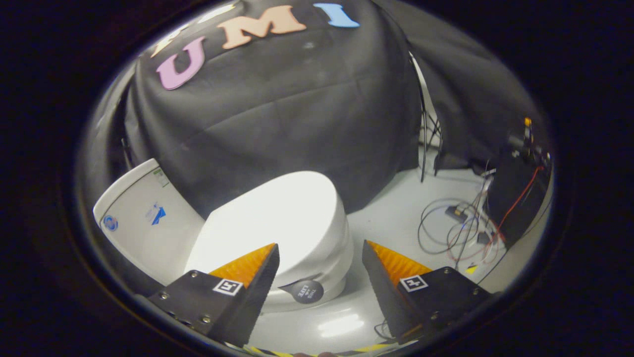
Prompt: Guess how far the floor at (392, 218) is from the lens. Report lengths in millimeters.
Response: 727

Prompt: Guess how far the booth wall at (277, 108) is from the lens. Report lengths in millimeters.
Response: 581

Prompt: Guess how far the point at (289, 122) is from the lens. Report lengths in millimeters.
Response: 620

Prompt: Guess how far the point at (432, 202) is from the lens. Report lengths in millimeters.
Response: 680

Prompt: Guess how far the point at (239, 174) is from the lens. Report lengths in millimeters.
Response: 674

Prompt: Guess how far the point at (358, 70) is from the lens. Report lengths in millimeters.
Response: 530

